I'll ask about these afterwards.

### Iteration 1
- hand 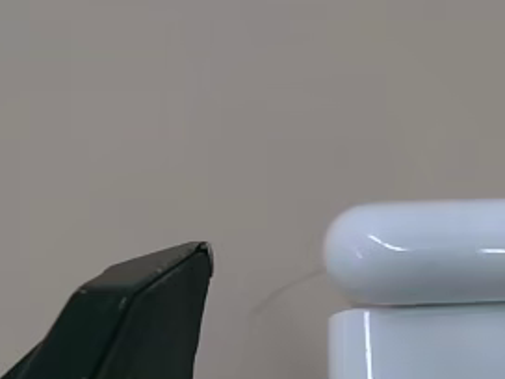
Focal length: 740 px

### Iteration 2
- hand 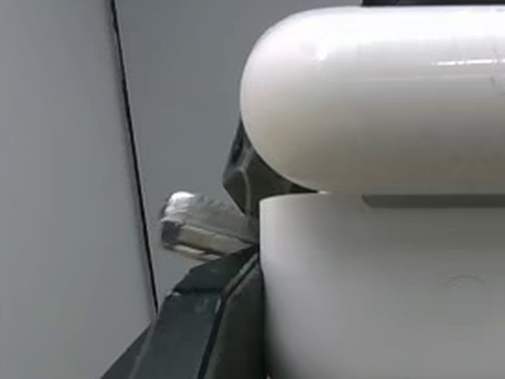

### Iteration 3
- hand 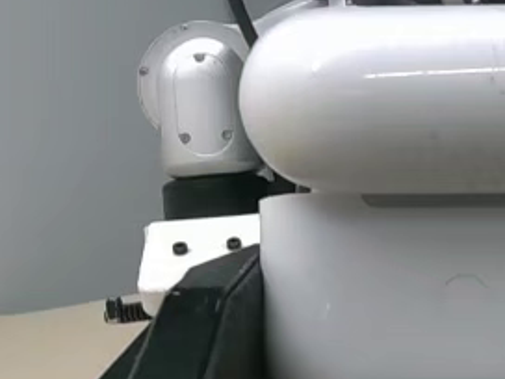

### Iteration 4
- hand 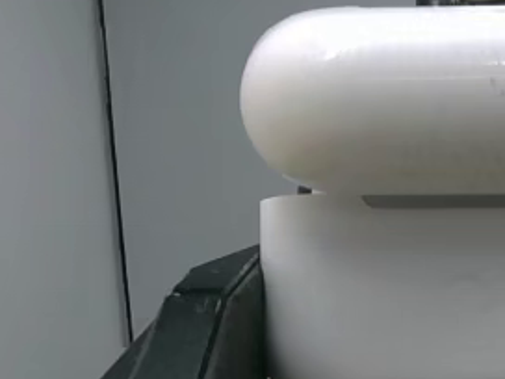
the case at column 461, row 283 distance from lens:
0.086 metres
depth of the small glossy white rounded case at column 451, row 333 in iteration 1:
0.124 metres
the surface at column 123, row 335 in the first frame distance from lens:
0.073 metres
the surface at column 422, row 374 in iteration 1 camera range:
0.122 metres
